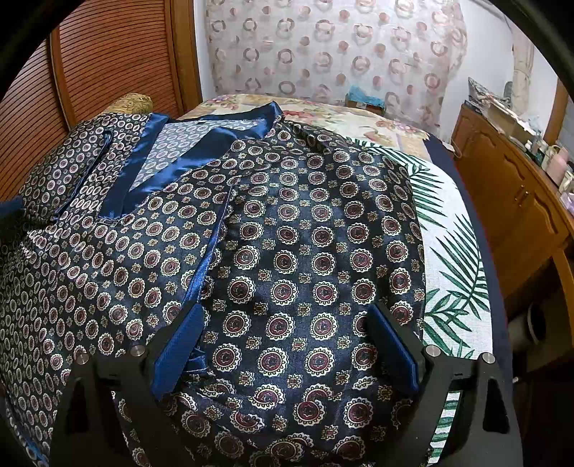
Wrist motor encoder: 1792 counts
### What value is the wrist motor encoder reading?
The wrist motor encoder reads 1792 counts.

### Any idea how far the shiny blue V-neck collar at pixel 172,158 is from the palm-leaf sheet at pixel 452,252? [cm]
32.7

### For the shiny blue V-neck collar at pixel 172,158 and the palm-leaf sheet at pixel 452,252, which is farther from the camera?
shiny blue V-neck collar

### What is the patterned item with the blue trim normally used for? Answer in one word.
Wearing

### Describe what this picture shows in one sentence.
A dark garment with a round medallion print and shiny blue trim lies spread over a leaf-patterned sheet, with black gripper fingers reaching in from below and wooden furniture in the background.

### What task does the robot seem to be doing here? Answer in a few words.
Folding a garment

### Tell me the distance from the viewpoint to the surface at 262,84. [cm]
166.6

